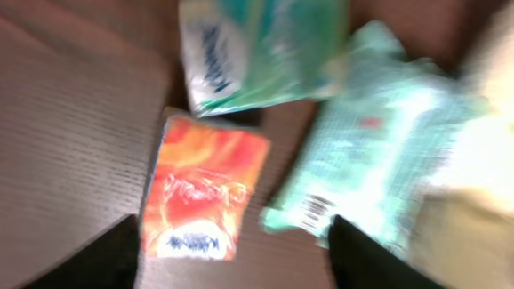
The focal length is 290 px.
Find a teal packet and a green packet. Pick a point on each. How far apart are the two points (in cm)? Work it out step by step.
Teal packet: pixel (263, 34), depth ≈ 12.7 cm
Green packet: pixel (386, 127), depth ≈ 14.5 cm
Gap in the image plane ≈ 7.6 cm
Depth gap = 14.5 - 12.7 = 1.8 cm
Straight-line distance = sqrt(gap in the image plane^2 + depth gap^2) = sqrt(7.6^2 + 1.8^2) = 7.8 cm
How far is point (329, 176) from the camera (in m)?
0.157
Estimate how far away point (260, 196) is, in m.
0.182
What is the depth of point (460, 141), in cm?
15.4
